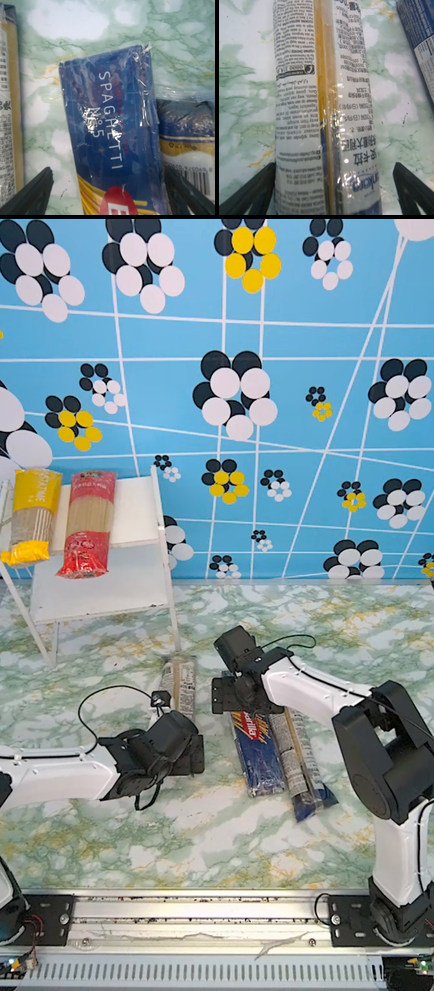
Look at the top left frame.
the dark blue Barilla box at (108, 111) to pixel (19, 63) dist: 12 cm
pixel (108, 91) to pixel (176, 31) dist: 9 cm
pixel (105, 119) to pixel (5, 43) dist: 12 cm
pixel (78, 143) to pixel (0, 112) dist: 8 cm
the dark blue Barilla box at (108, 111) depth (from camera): 9 cm
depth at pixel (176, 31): 11 cm
